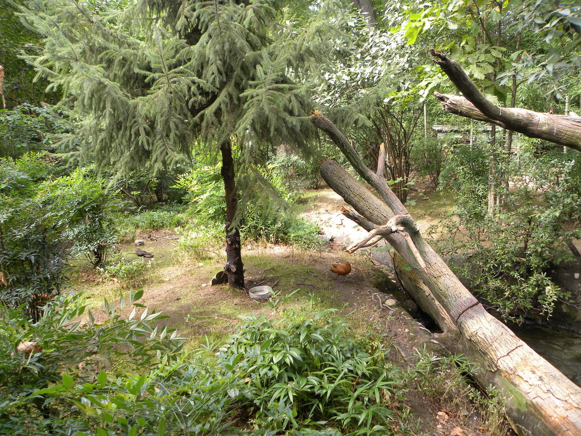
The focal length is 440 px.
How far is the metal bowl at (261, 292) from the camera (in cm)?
618.6
